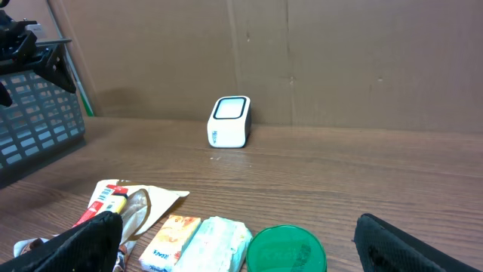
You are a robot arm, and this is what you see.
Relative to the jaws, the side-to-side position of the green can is 3.9 cm right.
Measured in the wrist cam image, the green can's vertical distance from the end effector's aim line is 10.2 cm down.
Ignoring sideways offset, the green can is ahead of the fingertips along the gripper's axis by 7.5 cm.
